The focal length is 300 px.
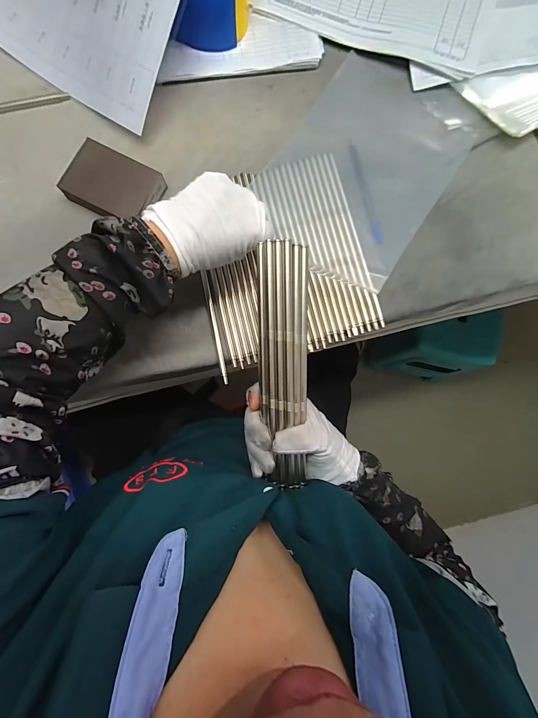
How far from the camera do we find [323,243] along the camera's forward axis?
14.13 inches

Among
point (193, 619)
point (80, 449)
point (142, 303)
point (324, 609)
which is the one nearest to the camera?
point (193, 619)

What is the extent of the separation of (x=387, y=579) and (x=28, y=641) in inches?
7.85

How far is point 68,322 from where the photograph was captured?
21.3 centimetres

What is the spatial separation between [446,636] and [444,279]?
0.33m

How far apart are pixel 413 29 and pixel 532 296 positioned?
403mm

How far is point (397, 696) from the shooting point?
142mm

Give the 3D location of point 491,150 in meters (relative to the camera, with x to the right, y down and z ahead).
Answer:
(0.285, -0.268, 0.387)

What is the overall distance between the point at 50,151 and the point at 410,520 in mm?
586

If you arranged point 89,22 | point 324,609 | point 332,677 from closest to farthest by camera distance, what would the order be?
point 332,677 → point 324,609 → point 89,22

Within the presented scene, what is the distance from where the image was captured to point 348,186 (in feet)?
1.21

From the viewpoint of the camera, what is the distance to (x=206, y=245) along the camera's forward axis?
0.26 meters

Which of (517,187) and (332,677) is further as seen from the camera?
(517,187)

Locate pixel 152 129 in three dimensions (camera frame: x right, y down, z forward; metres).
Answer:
(-0.144, -0.285, 0.373)

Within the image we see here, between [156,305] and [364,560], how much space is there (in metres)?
0.24

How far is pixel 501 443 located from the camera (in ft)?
5.09

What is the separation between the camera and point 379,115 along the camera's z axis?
38.2cm

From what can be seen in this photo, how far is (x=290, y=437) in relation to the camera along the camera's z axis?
0.842ft

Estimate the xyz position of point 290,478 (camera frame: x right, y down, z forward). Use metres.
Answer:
(0.020, 0.109, 0.277)

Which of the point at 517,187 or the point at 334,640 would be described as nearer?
the point at 334,640

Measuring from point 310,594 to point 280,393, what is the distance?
141 mm

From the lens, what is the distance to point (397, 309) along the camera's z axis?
358 millimetres

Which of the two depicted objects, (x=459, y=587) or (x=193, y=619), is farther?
(x=459, y=587)
